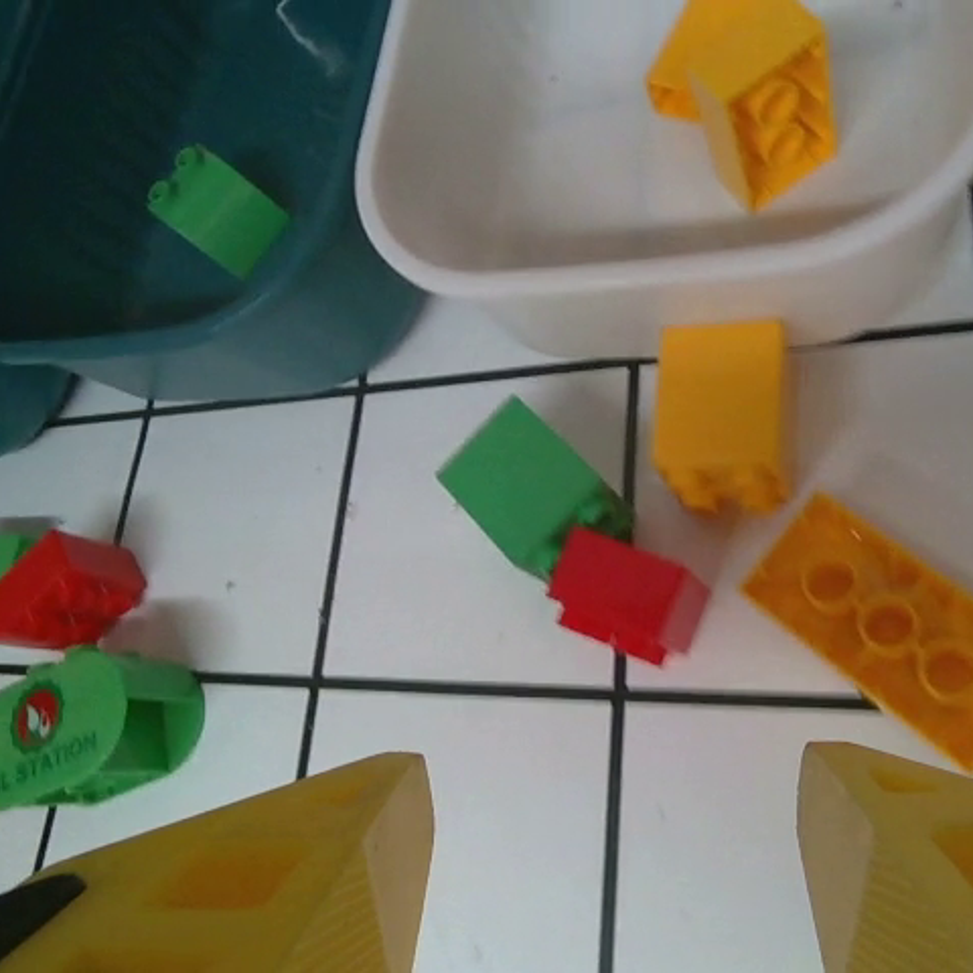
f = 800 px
Prompt: Viewing this photo upside down, on which side of the plain green lego at (515, 477) does the red sloped lego at (69, 588) appear: left or right?
Response: right

Prompt: If the camera were pointing due north, would the plain green lego at (515, 477) be east or west of the red sloped lego at (69, 588)?
Response: east

